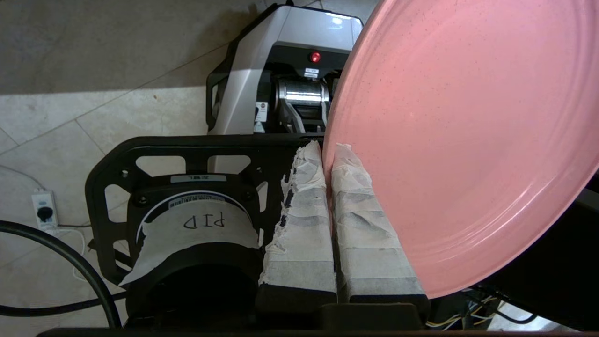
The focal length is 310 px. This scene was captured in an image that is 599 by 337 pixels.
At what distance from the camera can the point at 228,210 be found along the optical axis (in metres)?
0.220

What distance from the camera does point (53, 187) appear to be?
1.016 meters

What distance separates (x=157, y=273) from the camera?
0.584 feet

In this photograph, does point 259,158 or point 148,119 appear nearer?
point 259,158

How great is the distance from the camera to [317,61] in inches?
34.66

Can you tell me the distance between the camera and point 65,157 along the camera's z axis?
99.0 centimetres

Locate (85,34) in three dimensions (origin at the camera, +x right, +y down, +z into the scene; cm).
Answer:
(-62.0, -40.3, 87.3)

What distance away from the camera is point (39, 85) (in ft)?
2.923

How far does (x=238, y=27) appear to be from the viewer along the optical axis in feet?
3.225

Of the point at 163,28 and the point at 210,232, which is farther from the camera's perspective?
the point at 163,28

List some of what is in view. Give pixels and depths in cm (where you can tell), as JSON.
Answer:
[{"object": "floor", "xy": [93, 93], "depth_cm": 94.0}, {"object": "pink plate", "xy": [463, 141]}]

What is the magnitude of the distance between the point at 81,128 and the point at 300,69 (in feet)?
2.390

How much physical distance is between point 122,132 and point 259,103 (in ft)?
1.624

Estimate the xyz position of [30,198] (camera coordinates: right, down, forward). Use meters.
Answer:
(-0.901, 0.085, 1.007)

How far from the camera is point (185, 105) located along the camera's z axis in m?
1.039

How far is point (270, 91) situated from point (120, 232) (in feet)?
2.381

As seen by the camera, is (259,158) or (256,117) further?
(256,117)

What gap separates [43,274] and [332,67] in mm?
1300
